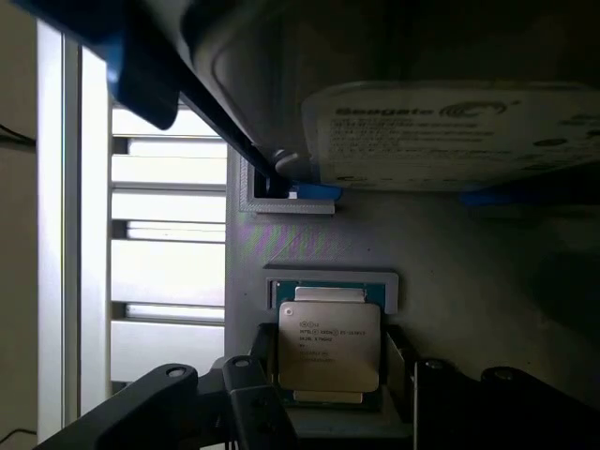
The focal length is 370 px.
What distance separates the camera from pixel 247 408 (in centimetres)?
8.1

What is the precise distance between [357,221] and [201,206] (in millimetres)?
72

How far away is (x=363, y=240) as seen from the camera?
0.160m

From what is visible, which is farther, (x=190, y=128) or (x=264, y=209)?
(x=190, y=128)

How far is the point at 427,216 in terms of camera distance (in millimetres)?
158

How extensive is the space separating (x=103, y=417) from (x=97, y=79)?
15.4cm

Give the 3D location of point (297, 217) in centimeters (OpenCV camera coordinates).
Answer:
(-0.1, -0.5, 16.1)

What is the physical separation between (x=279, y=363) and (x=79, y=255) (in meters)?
0.110

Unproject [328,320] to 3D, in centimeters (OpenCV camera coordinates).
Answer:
(1.2, 3.6, 14.7)

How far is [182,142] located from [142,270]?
63 mm

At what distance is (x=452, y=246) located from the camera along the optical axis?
0.519 ft

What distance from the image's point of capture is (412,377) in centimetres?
10.7

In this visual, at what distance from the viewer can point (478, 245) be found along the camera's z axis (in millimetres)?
158

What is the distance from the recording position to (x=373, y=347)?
145mm

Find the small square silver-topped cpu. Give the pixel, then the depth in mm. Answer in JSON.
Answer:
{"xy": [328, 346], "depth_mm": 146}

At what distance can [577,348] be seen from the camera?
0.514 feet

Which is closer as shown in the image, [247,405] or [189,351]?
[247,405]
